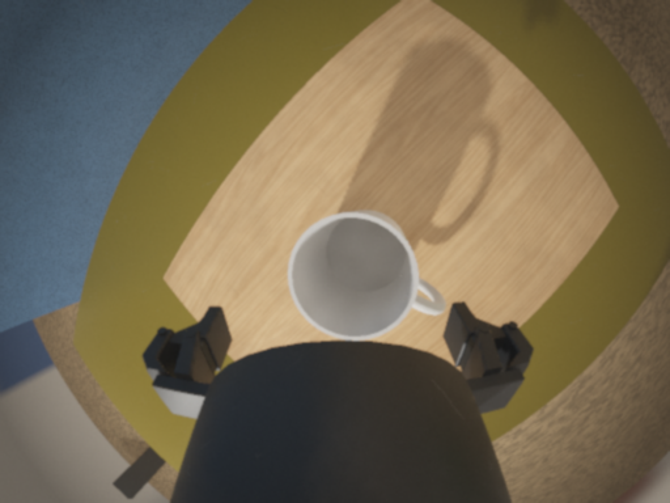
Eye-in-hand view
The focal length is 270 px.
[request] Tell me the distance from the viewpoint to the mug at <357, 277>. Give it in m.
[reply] About 0.286 metres.
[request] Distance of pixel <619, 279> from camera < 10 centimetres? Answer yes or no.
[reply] No.
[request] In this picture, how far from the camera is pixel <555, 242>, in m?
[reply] About 0.237 metres.
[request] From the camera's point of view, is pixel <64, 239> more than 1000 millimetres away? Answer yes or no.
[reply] No.
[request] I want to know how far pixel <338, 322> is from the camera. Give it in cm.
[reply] About 20.4 centimetres.
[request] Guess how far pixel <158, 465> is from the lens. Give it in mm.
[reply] About 1542 millimetres.
